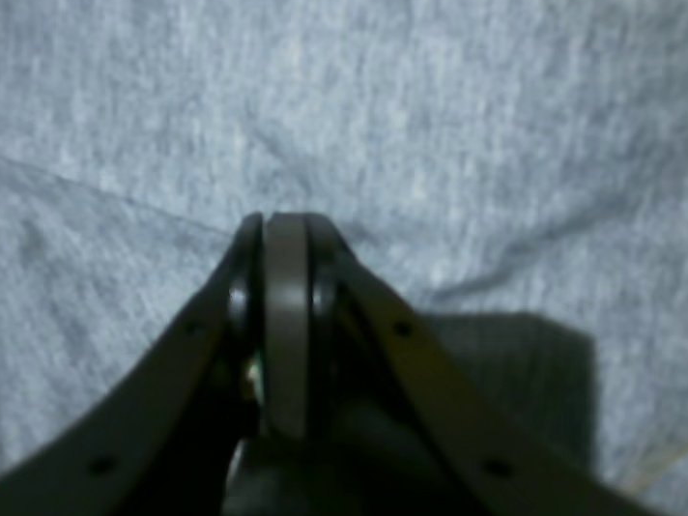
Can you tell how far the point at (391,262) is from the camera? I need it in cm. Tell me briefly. Close to 12.5 cm.
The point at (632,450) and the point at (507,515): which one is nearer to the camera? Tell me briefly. The point at (507,515) is nearer.
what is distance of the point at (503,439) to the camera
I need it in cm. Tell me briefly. Roughly 6.4 cm from the viewpoint.
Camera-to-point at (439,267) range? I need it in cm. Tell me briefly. Looks like 12.3 cm.
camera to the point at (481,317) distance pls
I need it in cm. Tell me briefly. It's 12.3 cm away.
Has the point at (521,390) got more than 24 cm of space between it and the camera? Nope
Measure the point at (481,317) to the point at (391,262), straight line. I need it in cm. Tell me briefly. ~2.4 cm
